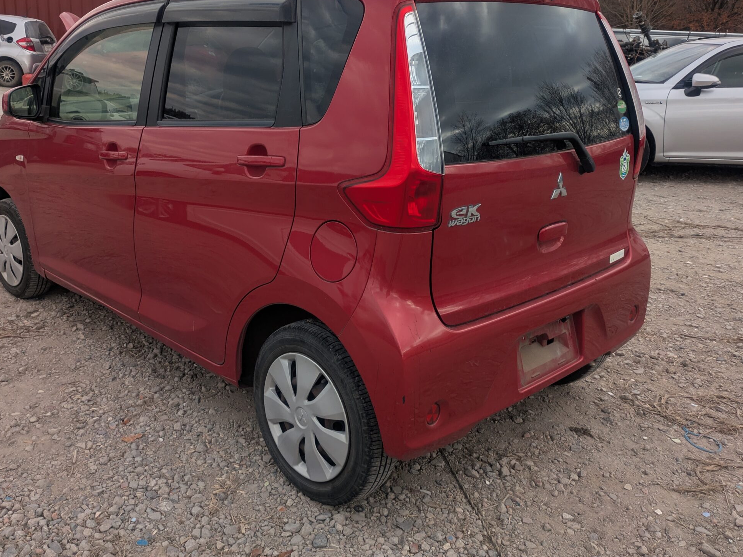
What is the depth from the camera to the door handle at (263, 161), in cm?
203.2
